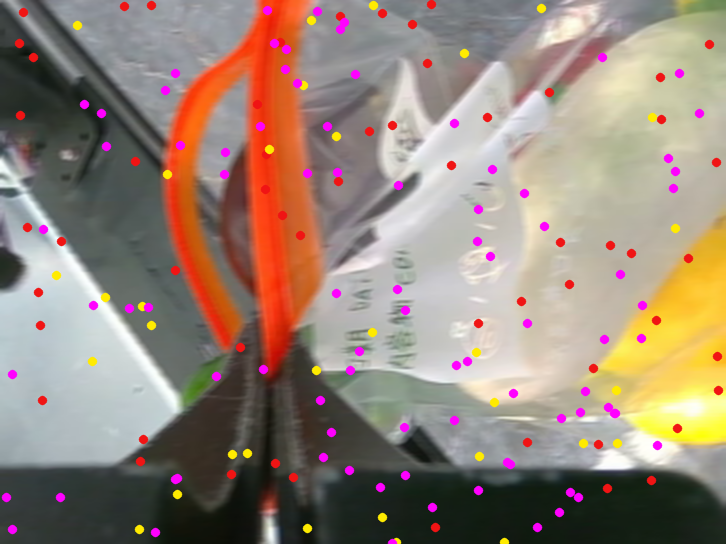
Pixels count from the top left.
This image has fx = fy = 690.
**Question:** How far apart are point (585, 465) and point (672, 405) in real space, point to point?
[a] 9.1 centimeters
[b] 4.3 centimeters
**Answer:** a

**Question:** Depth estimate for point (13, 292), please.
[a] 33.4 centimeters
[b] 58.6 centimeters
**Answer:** b

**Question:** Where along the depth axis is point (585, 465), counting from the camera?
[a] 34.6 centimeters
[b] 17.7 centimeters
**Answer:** a

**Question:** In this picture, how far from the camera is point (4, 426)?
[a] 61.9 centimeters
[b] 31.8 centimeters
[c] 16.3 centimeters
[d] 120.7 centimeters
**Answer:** a

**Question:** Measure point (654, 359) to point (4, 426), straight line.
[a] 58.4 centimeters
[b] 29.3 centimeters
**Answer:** a

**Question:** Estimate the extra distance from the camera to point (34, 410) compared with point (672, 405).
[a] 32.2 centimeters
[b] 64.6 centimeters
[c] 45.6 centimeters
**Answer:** a

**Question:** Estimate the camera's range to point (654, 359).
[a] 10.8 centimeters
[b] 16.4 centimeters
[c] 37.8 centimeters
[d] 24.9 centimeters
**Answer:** d

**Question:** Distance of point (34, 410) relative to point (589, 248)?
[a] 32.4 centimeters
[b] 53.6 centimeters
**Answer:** b

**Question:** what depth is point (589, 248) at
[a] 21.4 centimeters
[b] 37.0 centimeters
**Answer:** a

